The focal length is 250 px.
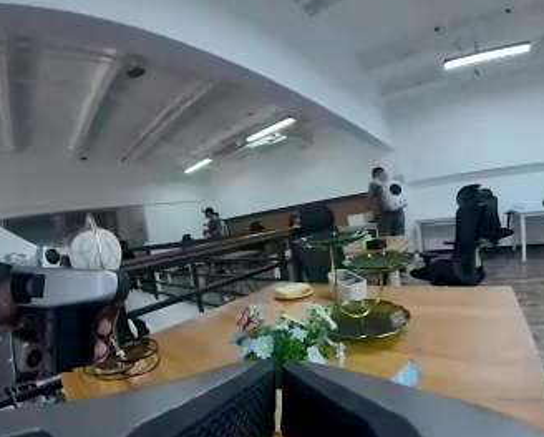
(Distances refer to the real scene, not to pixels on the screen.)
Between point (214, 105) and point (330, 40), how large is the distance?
7.926 ft

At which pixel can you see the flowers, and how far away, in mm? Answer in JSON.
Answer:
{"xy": [286, 334], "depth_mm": 323}

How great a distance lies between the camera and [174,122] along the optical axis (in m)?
4.85

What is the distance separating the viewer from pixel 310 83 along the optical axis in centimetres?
232.2

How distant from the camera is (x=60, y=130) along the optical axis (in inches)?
169.31

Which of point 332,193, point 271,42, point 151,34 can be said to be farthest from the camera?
point 332,193

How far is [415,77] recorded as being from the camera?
378.6cm

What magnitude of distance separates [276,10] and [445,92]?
351.9 centimetres

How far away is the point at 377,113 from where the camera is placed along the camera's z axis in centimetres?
385.5

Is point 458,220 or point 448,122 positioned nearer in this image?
point 458,220

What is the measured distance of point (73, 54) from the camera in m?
2.42

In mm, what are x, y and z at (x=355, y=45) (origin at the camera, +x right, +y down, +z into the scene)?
(1222, -2593, 3284)

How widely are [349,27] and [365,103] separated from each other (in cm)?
110.2

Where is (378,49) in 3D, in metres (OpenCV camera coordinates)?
(1.622, -2.644, 3.351)

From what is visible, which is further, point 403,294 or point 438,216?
point 438,216

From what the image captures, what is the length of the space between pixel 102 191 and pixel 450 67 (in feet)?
23.98

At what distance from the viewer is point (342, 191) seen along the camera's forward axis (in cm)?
538.4

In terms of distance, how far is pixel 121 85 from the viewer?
11.224ft
